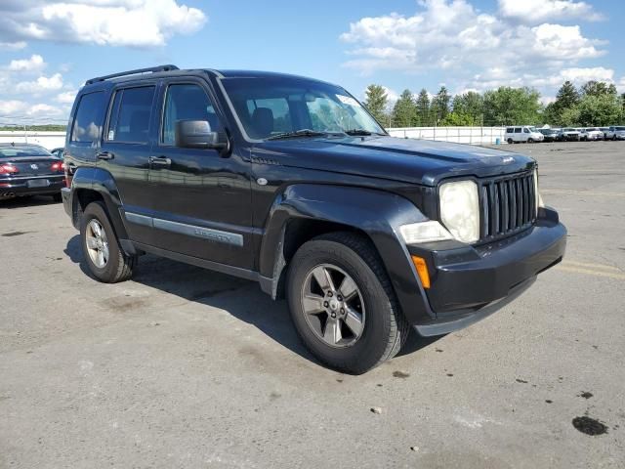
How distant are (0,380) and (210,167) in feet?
6.52

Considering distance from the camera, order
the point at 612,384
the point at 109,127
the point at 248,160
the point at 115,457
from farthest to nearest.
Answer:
1. the point at 109,127
2. the point at 248,160
3. the point at 612,384
4. the point at 115,457

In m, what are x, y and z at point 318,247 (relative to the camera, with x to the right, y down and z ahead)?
(0.04, 0.08, 3.34)

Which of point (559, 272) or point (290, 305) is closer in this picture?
point (290, 305)

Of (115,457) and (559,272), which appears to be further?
(559,272)

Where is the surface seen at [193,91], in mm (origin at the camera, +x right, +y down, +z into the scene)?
(-957, -1154, 4375)

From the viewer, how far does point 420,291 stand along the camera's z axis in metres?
2.93

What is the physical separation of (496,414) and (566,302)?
213cm

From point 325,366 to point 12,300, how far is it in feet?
11.2

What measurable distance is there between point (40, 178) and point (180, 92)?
29.7 feet

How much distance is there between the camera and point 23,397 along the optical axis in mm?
3254

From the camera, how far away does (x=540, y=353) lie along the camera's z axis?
3.64 metres

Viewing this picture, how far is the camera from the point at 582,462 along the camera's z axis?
2.48 metres

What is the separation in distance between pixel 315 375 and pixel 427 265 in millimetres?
1080

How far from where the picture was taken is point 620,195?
1112 centimetres

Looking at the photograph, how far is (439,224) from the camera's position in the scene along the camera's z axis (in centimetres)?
298

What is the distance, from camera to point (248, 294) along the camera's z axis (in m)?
5.12

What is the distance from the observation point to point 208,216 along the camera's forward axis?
4184 millimetres

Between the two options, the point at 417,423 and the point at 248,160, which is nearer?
the point at 417,423

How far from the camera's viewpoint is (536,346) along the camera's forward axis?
12.3 ft

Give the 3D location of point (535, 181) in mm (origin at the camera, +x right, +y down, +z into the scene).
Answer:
(1620, -386, 3939)

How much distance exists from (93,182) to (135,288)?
1.15 m

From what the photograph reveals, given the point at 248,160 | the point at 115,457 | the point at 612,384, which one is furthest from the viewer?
the point at 248,160
